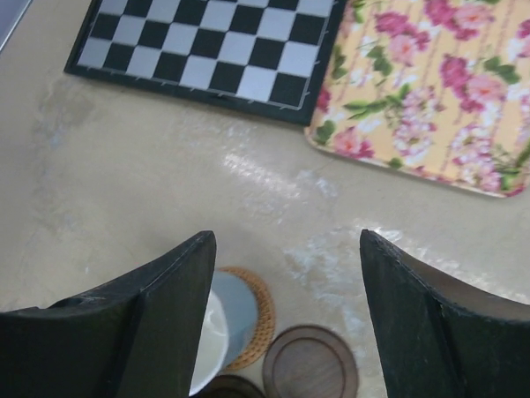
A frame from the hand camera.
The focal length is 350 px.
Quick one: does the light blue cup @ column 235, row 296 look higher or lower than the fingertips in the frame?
Lower

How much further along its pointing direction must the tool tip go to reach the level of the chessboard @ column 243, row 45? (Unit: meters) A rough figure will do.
0.29 meters

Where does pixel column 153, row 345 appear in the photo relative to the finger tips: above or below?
Below

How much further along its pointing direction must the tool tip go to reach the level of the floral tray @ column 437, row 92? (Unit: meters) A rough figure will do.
0.22 meters

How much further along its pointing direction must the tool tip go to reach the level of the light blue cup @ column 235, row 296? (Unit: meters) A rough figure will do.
0.03 meters

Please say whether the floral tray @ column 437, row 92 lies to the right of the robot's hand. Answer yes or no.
Yes

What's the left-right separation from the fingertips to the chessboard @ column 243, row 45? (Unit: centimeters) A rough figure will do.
5 centimeters left

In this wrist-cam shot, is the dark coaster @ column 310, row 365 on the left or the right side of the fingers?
Right

